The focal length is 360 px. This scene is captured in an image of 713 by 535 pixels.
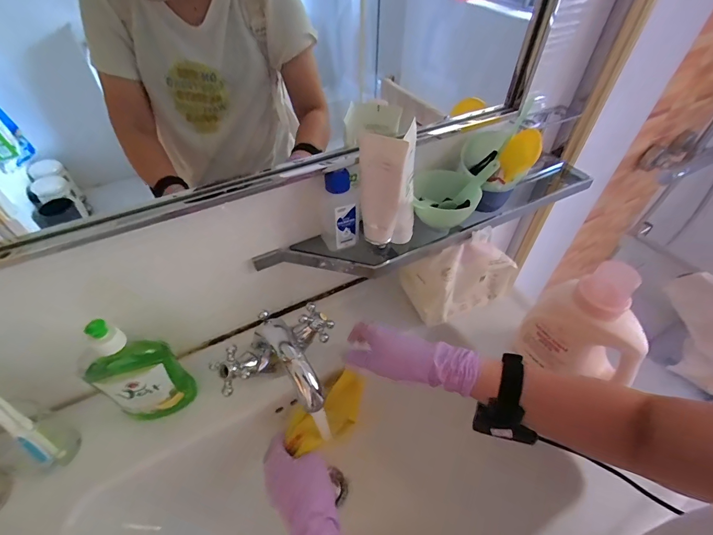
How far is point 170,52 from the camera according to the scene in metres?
0.667

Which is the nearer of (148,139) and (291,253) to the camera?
(291,253)

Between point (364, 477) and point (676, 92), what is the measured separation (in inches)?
40.90

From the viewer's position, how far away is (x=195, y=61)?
67.7cm

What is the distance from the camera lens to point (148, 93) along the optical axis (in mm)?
714

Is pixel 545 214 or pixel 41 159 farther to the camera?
pixel 41 159

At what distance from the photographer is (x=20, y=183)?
1.785m

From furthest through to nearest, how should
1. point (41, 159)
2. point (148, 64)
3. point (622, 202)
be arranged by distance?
point (41, 159) → point (622, 202) → point (148, 64)

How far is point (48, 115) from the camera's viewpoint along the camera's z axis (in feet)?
6.375

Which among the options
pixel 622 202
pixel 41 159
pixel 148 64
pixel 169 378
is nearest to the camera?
pixel 169 378

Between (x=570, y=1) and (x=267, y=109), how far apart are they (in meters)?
0.584

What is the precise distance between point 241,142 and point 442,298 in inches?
21.64

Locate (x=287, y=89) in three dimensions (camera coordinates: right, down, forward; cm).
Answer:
(-16.0, -41.5, 83.3)

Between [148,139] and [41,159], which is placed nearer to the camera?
[148,139]

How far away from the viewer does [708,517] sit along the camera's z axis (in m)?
0.212

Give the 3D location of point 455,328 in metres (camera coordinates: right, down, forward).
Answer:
(0.167, 0.104, 0.608)

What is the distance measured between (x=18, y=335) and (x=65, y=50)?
2.067m

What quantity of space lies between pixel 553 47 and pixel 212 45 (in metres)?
0.579

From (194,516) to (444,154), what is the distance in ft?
2.086

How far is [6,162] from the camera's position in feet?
5.499

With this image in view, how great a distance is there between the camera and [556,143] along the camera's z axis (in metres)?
0.705

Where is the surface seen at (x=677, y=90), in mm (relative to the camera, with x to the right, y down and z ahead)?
(708, -392, 791)

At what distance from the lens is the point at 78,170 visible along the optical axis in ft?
6.885
